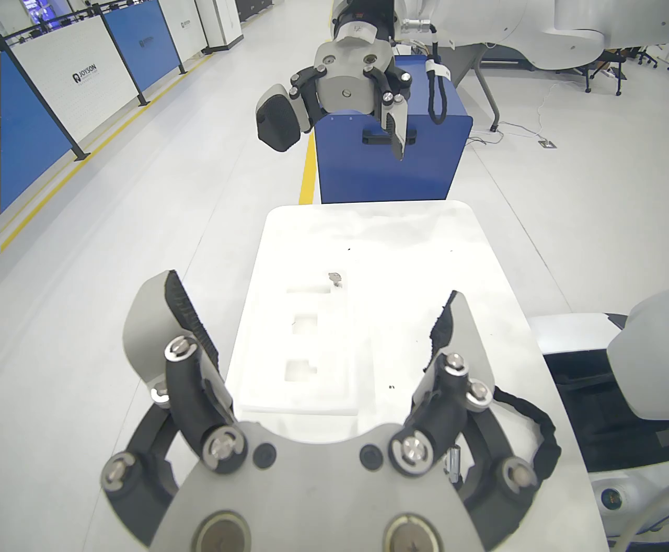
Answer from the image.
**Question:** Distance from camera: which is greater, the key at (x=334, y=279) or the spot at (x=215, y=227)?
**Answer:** the spot at (x=215, y=227)

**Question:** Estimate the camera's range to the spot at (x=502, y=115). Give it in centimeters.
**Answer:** approximately 234.2 cm

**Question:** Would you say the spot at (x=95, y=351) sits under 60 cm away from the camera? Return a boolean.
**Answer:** false

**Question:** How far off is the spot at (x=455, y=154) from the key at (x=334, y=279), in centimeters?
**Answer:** approximately 49.6 cm

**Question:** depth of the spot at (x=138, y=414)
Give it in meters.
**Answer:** approximately 1.009 m

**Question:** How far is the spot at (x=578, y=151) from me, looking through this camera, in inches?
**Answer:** approximately 75.2 in

